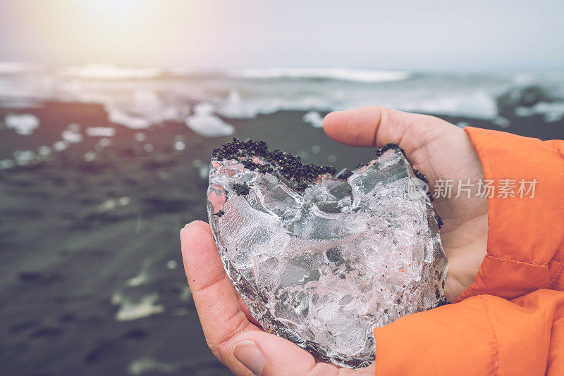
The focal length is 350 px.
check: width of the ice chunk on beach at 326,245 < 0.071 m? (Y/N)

N

